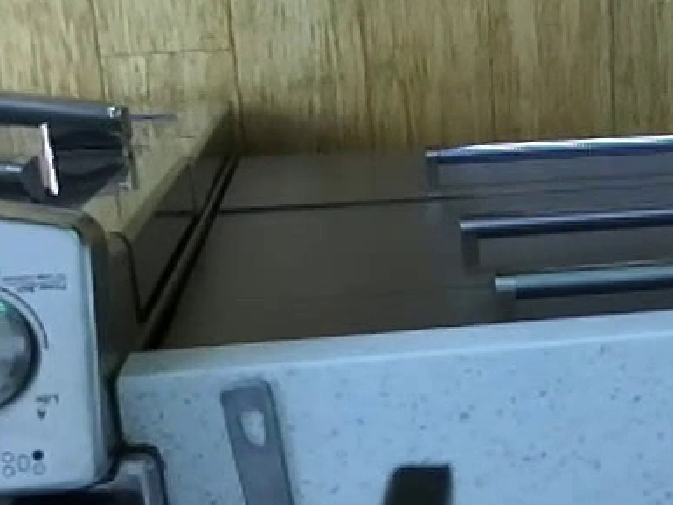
<question>Say the depth of the spot at (525, 394).</question>
<answer>56.2 cm.</answer>
<question>In this image, is the spot at (30, 472) over 40 cm away from the camera? Reply YES or NO.</question>
<answer>YES.</answer>
<question>How far is the spot at (165, 48) from where the picture was taken?</question>
<answer>153.2 cm.</answer>
<question>distance from camera to the spot at (492, 369)?</question>
<answer>56.0 cm.</answer>
